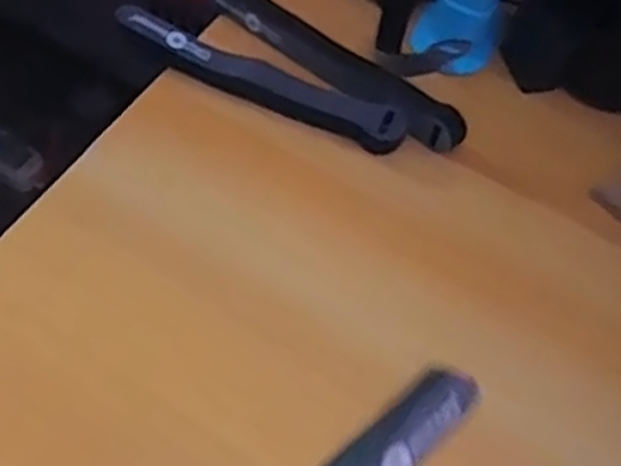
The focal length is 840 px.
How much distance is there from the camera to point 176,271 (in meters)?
0.49

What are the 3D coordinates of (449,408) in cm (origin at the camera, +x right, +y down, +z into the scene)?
(5.3, 6.7, 32.4)

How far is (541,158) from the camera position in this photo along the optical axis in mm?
581

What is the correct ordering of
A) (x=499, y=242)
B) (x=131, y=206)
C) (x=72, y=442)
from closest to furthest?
(x=72, y=442) → (x=131, y=206) → (x=499, y=242)

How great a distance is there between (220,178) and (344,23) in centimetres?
17.5

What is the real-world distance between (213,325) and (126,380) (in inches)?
2.36

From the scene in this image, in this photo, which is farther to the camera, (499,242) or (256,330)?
(499,242)

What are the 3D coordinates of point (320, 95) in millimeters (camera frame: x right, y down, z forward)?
(6, -90, 557)

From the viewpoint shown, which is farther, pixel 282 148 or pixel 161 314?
pixel 282 148

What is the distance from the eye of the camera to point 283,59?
1.877 ft

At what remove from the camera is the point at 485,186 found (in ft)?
1.85

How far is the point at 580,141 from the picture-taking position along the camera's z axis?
598 mm

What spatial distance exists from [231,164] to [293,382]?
0.460 ft

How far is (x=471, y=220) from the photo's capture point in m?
0.56

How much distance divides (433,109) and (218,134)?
0.453 feet

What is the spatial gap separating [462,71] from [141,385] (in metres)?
0.32

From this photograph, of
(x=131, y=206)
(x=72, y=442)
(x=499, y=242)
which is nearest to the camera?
(x=72, y=442)

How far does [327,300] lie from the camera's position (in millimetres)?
523

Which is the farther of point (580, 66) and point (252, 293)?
point (580, 66)

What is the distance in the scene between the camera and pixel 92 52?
112.4 centimetres

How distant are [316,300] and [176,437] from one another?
12.2 centimetres

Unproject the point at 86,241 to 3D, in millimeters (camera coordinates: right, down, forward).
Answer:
(-129, 5, 478)

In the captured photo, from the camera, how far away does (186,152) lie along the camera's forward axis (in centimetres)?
51.7
